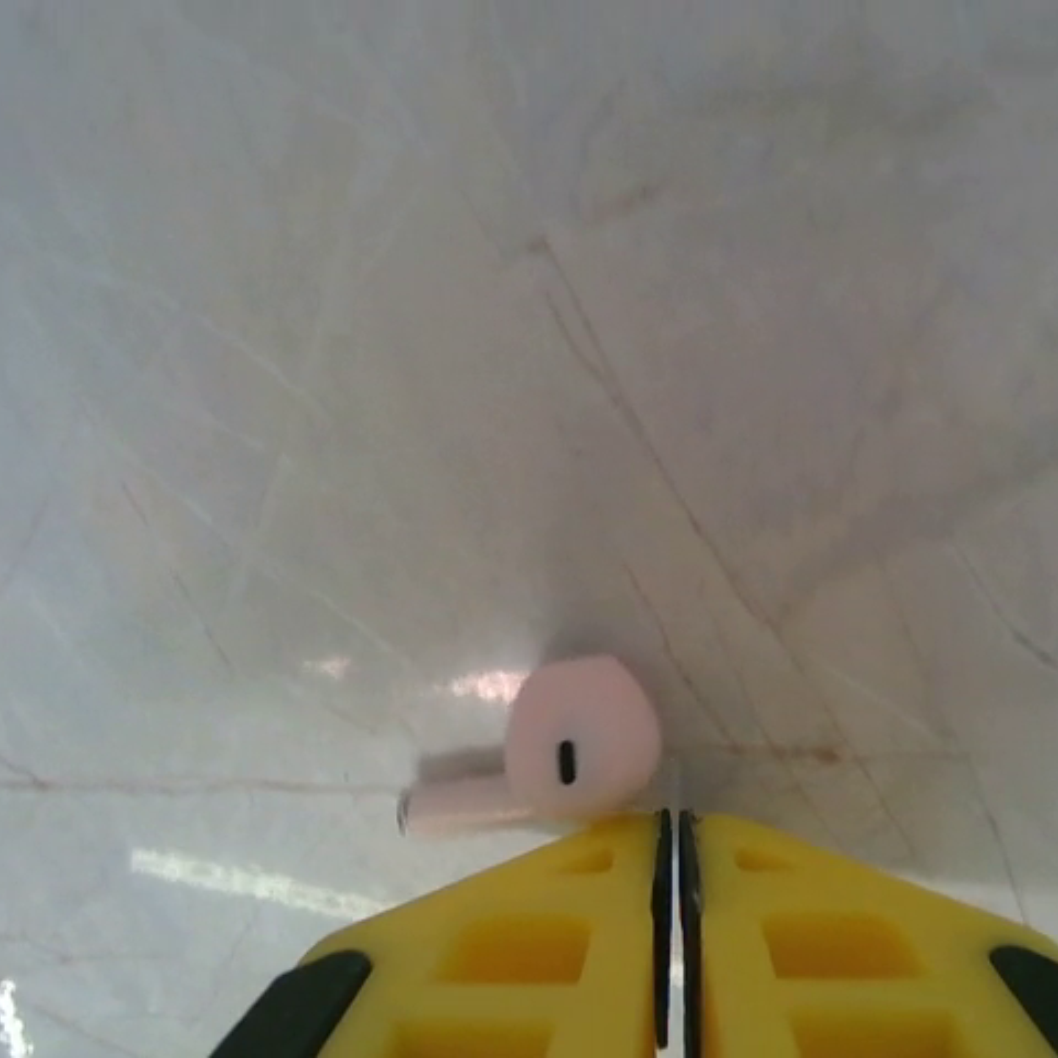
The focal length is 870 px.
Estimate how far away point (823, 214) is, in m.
0.07
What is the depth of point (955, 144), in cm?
7.0
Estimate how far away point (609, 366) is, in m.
0.08
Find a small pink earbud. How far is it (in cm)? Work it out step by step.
Position in the image: (585, 728)
Endpoints: (521, 688), (533, 816)
Apparent size = √((533 - 521)² + (816 - 688)²) = 129 px
Physical size ≈ 1.4 cm
Distance = focal length × physical size / apparent size = 870 × 1.4 / 129 = 9.4 cm
